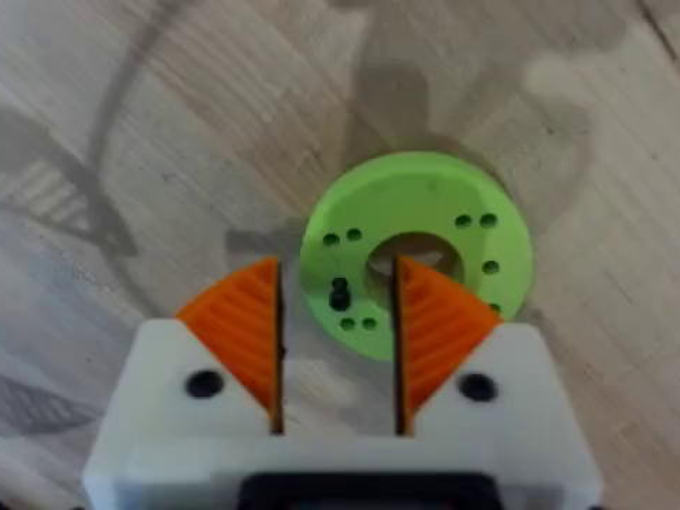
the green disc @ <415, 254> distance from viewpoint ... 0.202 m
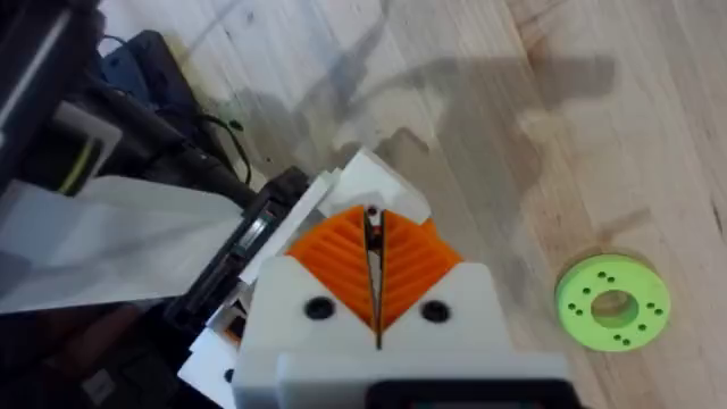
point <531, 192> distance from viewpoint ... 0.366 m
